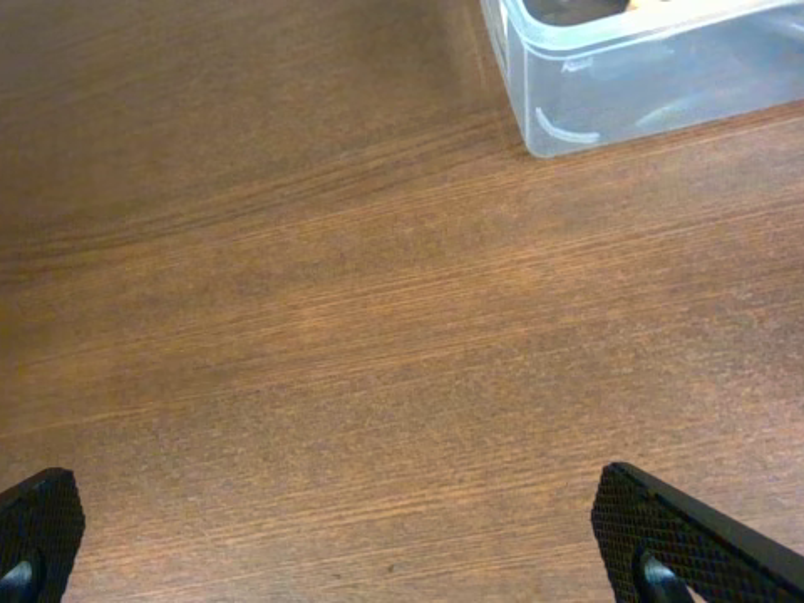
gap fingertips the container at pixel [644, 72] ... 0.23 m.
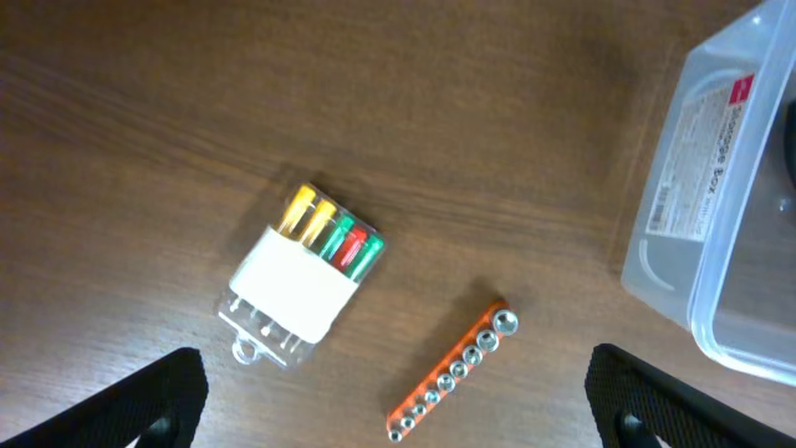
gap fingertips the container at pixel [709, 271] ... 0.16 m.
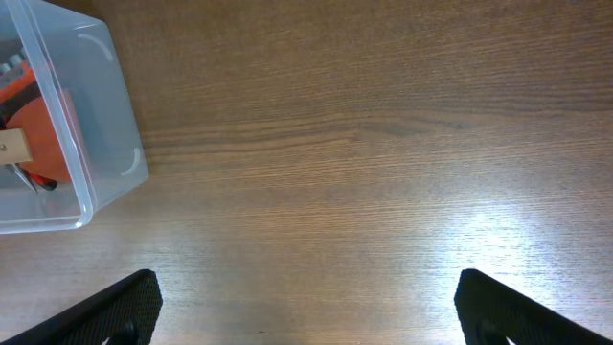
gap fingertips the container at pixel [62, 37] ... 0.28 m.
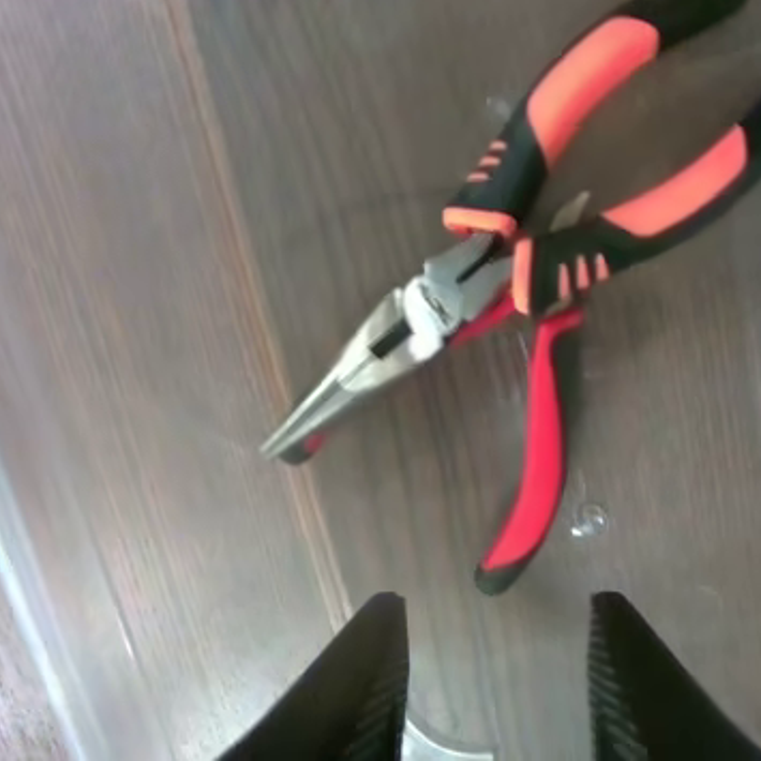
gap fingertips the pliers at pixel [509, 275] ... 0.09 m.
